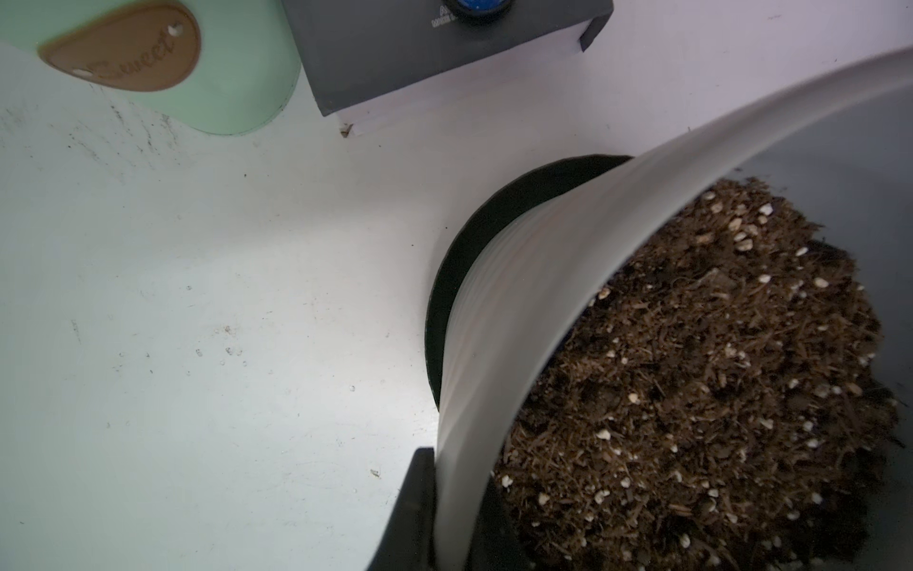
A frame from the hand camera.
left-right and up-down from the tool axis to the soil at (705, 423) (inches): right by 4.2 and down by 0.9
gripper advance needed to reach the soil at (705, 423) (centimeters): 3.3
